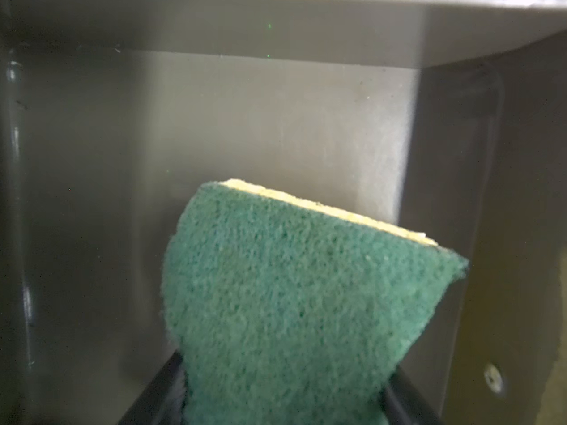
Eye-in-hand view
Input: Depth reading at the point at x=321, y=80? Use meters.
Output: Approx. 0.106 m
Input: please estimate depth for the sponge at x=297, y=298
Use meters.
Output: Approx. 0.075 m
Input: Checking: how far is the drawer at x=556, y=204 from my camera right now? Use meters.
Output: Approx. 0.079 m
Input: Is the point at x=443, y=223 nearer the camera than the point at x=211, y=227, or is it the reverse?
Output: The point at x=211, y=227
